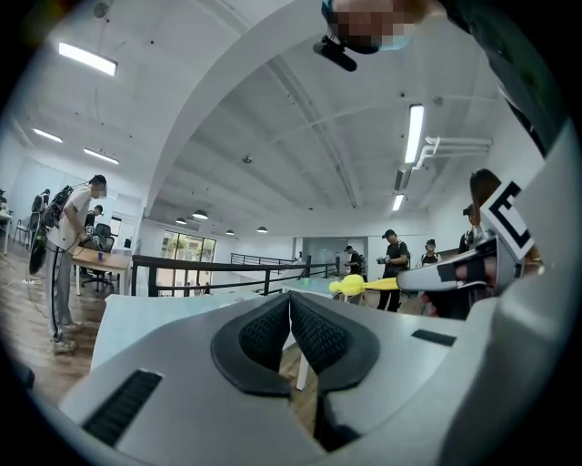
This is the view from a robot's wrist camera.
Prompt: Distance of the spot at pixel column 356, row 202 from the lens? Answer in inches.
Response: 195.3

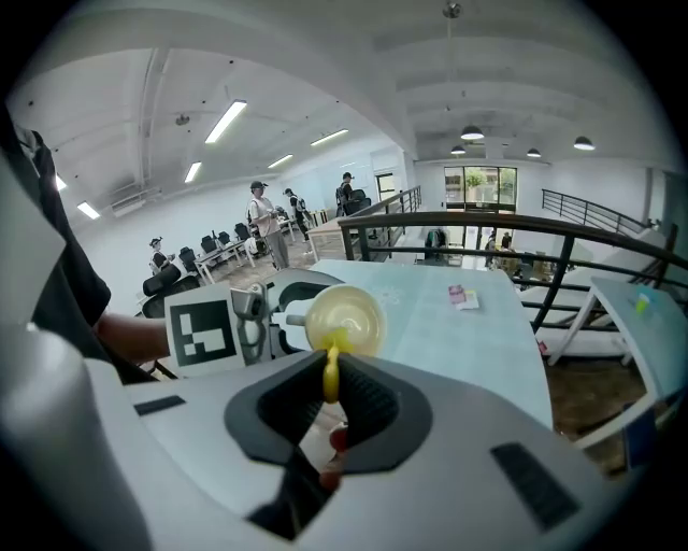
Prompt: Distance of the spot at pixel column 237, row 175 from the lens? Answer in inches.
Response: 192.2

